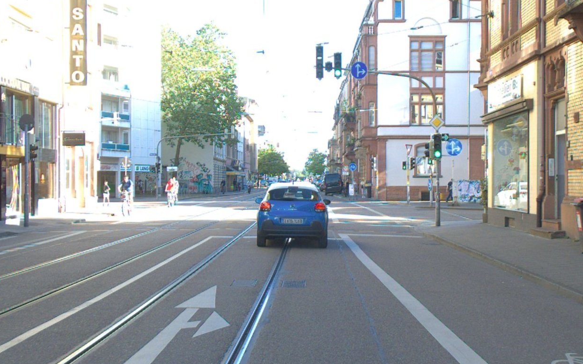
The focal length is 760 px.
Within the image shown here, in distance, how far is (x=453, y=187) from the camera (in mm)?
55794

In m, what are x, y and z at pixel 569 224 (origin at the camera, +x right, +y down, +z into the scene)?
(6.64, 0.98, 18.07)

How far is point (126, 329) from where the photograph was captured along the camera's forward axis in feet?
26.7

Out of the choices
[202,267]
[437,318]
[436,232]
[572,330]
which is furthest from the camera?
[436,232]

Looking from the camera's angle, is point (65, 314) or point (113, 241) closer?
point (65, 314)

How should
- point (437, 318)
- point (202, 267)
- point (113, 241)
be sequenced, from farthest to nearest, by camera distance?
point (113, 241) > point (202, 267) > point (437, 318)

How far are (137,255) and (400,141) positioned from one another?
149 feet

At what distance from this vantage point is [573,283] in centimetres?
1114

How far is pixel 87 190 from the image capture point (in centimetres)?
4076

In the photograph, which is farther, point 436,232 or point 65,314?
point 436,232

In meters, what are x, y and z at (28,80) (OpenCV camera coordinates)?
(-10.76, -3.97, 31.39)

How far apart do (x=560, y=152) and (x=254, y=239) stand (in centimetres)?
831

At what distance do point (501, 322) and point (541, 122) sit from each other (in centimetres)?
1273

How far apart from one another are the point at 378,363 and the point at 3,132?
2463 centimetres

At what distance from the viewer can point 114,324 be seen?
322 inches

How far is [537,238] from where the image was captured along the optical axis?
58.8ft

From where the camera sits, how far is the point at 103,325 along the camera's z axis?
26.9ft

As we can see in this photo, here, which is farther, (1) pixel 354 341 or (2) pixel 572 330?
(2) pixel 572 330

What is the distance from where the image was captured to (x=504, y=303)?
9825 mm

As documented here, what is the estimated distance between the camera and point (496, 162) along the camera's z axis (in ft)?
81.4

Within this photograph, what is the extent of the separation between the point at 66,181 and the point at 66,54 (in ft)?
19.0

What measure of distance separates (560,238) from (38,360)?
44.8ft

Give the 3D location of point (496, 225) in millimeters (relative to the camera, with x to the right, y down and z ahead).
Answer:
(6222, 1265, 22968)
